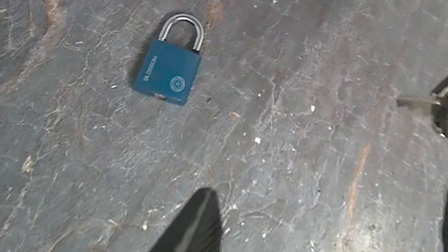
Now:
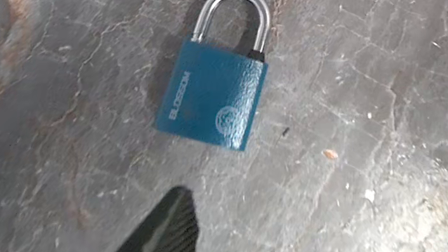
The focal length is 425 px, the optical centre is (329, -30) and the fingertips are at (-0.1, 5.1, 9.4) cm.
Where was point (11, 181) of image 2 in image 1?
[40, 115]
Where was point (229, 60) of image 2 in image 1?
[180, 52]
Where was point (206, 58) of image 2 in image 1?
[167, 49]
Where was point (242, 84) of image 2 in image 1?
[187, 66]
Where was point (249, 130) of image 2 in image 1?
[187, 96]
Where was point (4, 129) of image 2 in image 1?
[38, 85]
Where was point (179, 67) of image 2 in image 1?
[150, 53]
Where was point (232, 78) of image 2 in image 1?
[181, 61]
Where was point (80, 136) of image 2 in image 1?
[85, 93]
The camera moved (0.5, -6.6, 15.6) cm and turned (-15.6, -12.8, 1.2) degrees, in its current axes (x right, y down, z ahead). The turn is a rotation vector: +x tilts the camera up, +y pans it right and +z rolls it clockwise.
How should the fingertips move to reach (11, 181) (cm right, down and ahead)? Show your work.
Same point in image 1: (40, 115)
Lens distortion: small
Corrected for the turn = (40, 115) rotated by (15.6, 12.8, -1.2) degrees = (174, -11)
Parallax in y = -11 − 181 = -192 px
Pixels from centre = -11 − (-30) = 19 px
Depth = (focal length × move down − pixels from centre × move ahead) / parallax = (425 × (-6.6) − 19 × 15.6) / (-192) = (-2805 − 296.4) / (-192) = -3101.4 / (-192) = 16.2 cm
Right of the camera ≈ -12.2 cm
Down from the camera ≈ 7.5 cm
Offset = (right, down, depth) − fingertips = (-12.2, 7.5, 16.2) − (-0.1, 5.1, 9.4) = (-12.1, 2.4, 6.8) cm
Between the fingers? no
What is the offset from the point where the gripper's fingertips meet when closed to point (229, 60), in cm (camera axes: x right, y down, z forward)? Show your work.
Same point in image 1: (180, 52)
Lens distortion: small
Corrected for the turn = (180, 52) rotated by (15.6, 12.8, -1.2) degrees = (283, -64)
Parallax in y = -64 − 60 = -124 px
Pixels from centre = -64 − (-30) = -34 px
Depth = (focal length × move down − pixels from centre × move ahead) / parallax = (425 × (-6.6) − (-34) × 15.6) / (-124) = (-2805 − (-530.4)) / (-124) = -2274.6 / (-124) = 18.3 cm
Right of the camera ≈ -4.3 cm
Down from the camera ≈ 3.6 cm
Offset = (right, down, depth) − fingertips = (-4.3, 3.6, 18.3) − (-0.1, 5.1, 9.4) = (-4.2, -1.5, 8.9) cm
Between the fingers? no
